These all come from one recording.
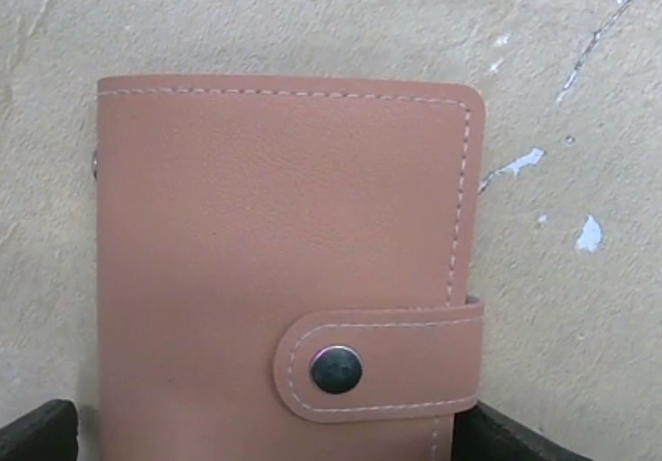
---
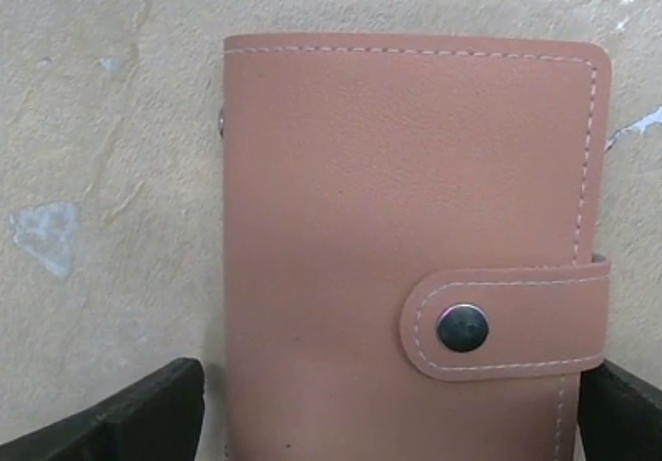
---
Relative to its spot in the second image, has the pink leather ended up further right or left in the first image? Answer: left
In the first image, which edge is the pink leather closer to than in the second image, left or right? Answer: left
